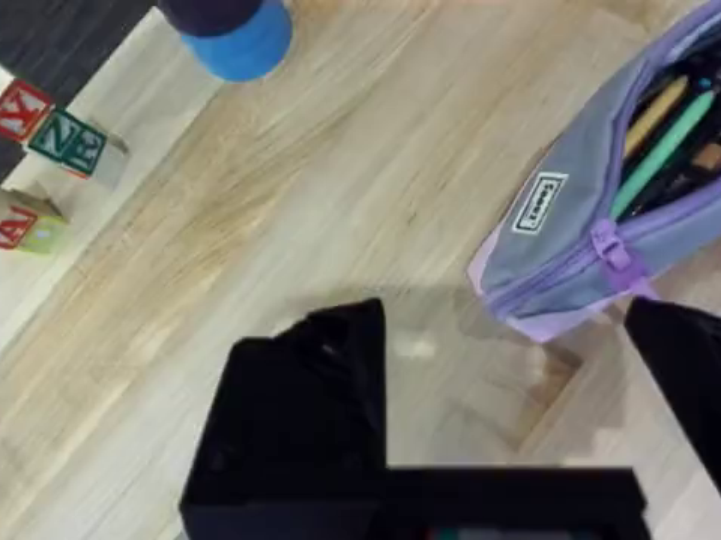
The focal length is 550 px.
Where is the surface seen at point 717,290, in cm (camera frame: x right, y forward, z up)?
(22.7, 33.9, -1.3)

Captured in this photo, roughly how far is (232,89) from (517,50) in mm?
206

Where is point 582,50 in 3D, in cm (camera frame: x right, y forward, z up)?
(15.3, 37.4, 15.2)

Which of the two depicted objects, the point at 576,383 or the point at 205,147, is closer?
the point at 576,383

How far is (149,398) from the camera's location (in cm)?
37.9

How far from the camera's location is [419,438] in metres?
0.350

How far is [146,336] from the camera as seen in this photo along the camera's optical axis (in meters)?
0.386

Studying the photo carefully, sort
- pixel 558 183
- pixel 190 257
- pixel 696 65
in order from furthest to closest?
1. pixel 190 257
2. pixel 696 65
3. pixel 558 183

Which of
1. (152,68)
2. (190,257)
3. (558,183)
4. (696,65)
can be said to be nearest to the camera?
(558,183)

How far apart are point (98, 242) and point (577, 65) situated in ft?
1.182

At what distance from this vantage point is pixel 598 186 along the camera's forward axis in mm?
271

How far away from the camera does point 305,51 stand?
403 millimetres

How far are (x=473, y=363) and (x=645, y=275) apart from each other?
124 mm

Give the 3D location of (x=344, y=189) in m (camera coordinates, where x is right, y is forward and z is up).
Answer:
(-0.011, 0.383, 0.056)

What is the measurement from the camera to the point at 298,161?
15.38 inches

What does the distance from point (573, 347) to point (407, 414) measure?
115mm

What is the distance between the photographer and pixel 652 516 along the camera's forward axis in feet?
1.066

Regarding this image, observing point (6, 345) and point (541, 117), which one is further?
point (6, 345)

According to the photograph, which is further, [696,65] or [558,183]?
[696,65]

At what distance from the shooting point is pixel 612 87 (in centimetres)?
29.4

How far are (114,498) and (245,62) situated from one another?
31.0 cm

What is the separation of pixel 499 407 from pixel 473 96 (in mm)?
212

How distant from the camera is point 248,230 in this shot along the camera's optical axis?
1.272ft
